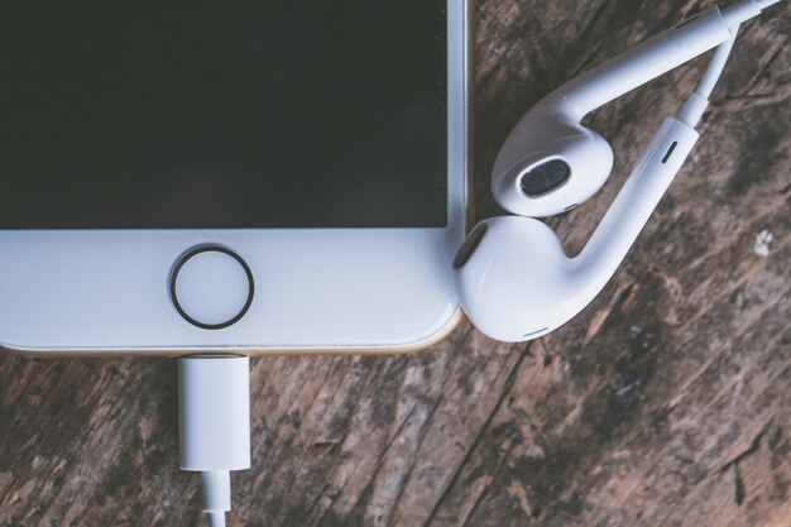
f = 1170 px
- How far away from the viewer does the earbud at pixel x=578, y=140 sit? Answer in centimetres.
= 14.4
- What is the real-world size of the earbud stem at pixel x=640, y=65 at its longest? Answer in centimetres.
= 2.7
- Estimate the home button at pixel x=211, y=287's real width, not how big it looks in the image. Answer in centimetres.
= 1.1
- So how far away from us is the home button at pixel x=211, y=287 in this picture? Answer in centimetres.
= 15.6
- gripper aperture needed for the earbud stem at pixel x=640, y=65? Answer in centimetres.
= 0.4
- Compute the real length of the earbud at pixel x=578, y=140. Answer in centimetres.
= 3.6
